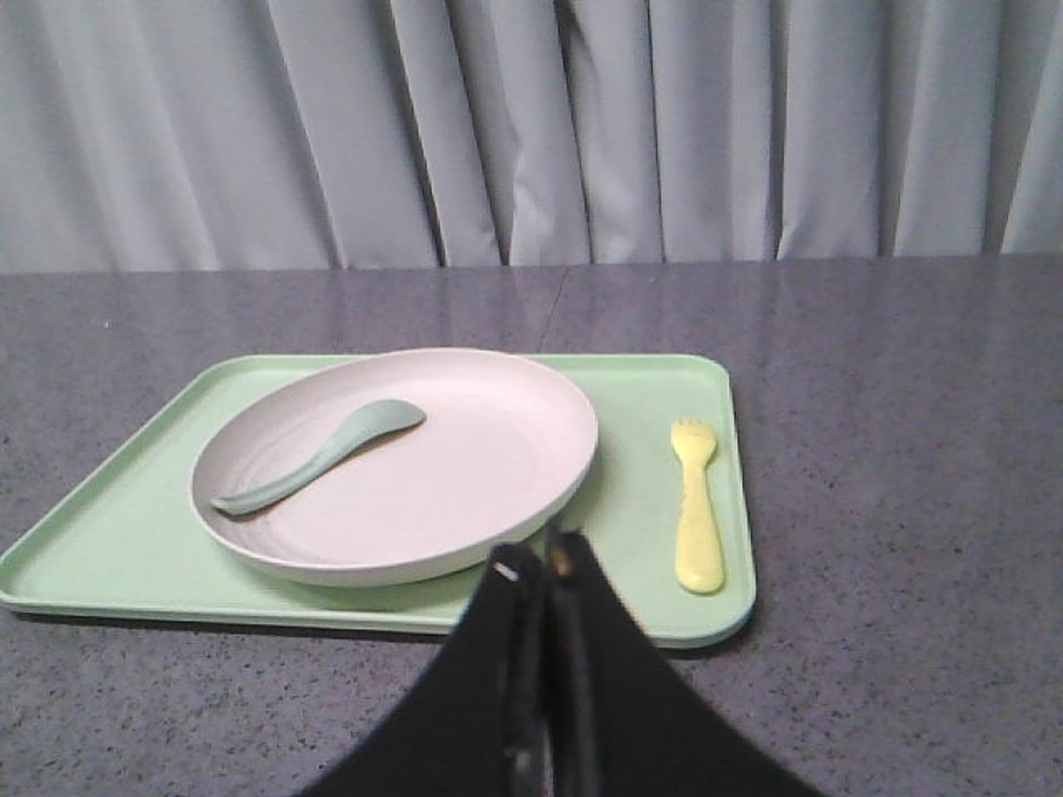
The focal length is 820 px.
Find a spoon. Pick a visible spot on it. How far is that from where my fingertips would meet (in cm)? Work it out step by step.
Where the fingertips would meet: at (547, 603), depth: about 11.7 cm
Spoon: at (326, 457), depth: about 48.2 cm
Forward = object depth - fingertip depth = 48.2 - 11.7 = 36.5 cm
Right of the fingertips: about -12.1 cm
Down from the fingertips: about 1.4 cm
Distance = sqrt(forward^2 + right^2 + down^2) = sqrt(36.5^2 + (-12.1)^2 + 1.4^2) = 38.5 cm
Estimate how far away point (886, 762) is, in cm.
29.4
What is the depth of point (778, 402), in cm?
52.7
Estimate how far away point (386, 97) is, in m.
0.743
